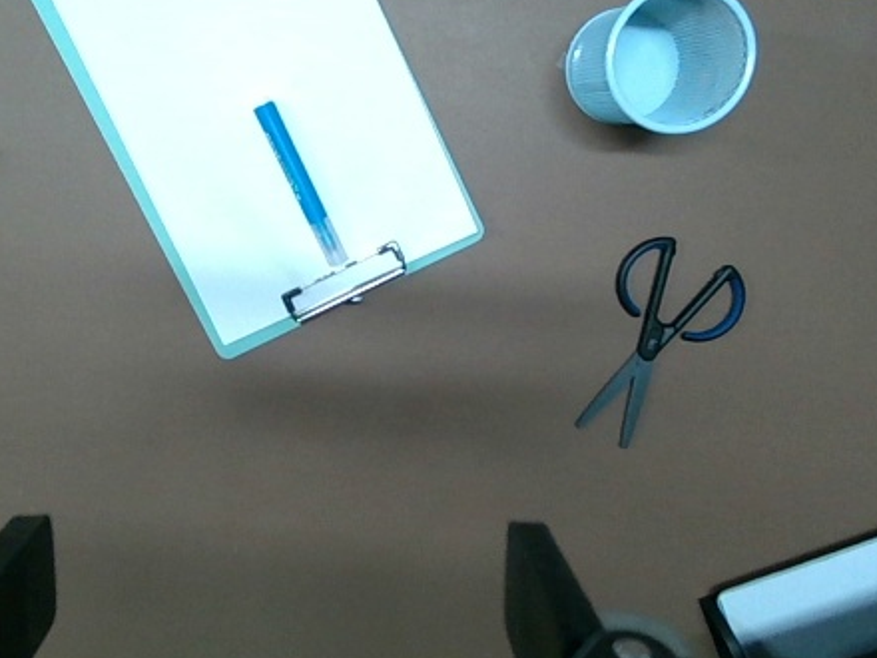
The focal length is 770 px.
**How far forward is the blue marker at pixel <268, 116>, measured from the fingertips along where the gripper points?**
Roughly 0.405 metres.

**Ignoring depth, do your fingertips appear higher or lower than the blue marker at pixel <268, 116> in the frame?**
In the frame, the fingertips appear lower than the blue marker at pixel <268, 116>.

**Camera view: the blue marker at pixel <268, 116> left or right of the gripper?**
Left, that's it.

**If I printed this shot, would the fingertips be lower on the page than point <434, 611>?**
No.

